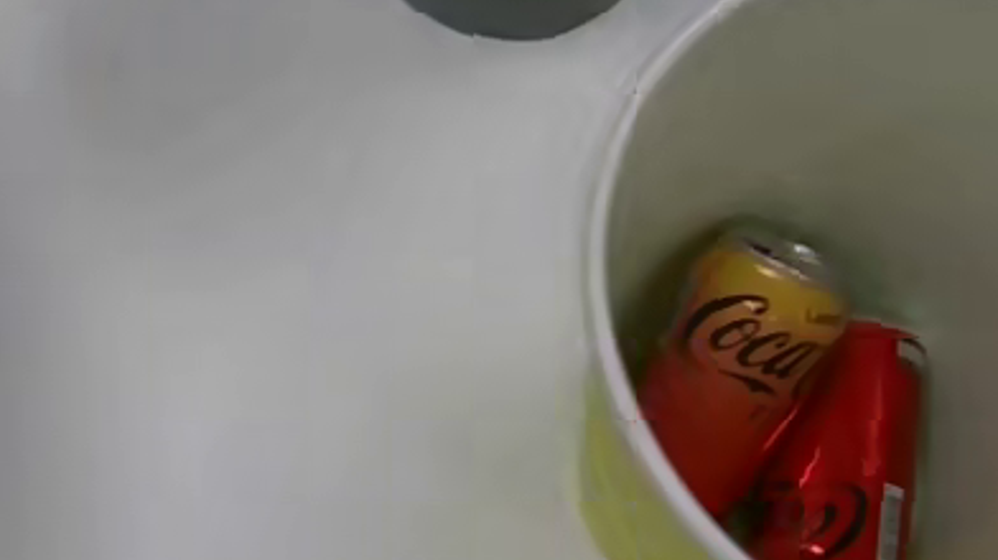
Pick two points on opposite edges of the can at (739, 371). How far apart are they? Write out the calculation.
Real span ≈ 5.2 cm
Endpoints: (669, 329), (792, 402)
Apparent span = √((792 − 669)² + (402 − 329)²) = 143 px
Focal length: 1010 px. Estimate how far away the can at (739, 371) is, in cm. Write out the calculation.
Depth = focal length × real span ÷ apparent span = 1010 × 5.2 ÷ 143 = 36.7 cm
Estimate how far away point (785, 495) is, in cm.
40.3
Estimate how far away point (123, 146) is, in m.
0.53
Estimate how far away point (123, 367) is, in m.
0.50
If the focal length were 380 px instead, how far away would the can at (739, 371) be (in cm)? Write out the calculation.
Depth = focal length × real span ÷ apparent span = 380 × 5.2 ÷ 143 = 13.8 cm
